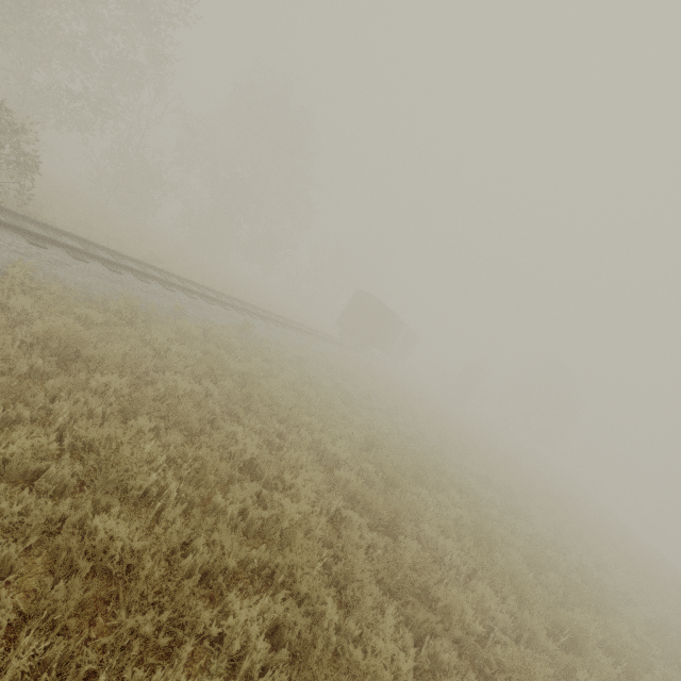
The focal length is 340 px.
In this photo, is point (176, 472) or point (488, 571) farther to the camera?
point (488, 571)

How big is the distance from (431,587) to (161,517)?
15.0 feet

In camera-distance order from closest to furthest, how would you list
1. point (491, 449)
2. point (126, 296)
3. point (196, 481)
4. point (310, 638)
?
point (310, 638) → point (196, 481) → point (126, 296) → point (491, 449)

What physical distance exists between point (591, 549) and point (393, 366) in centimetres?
2833

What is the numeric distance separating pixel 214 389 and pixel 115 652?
5.31 m

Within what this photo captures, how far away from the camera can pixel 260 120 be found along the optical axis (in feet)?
105

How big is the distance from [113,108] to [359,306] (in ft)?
68.4

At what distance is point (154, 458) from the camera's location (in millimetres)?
4781

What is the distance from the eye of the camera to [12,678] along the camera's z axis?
2162 mm

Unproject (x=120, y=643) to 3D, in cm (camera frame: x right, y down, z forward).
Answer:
(-174, 239, 269)

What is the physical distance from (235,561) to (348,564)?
195cm

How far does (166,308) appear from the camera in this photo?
10.8 meters

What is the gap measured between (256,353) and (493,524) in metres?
9.39

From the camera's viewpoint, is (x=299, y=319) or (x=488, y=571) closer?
(x=488, y=571)

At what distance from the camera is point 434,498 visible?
9.92m

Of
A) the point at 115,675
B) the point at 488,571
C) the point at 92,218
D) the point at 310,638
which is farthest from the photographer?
the point at 92,218

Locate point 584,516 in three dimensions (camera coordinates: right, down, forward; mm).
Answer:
(15554, 11217, 21688)

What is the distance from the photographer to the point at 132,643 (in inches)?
107

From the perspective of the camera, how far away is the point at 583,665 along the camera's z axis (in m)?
6.20

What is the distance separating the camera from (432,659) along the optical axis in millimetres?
4582

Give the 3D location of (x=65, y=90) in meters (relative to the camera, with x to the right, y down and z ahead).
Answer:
(-13.53, -12.27, 16.75)

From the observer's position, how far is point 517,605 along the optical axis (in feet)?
23.0

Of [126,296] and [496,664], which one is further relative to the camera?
[126,296]
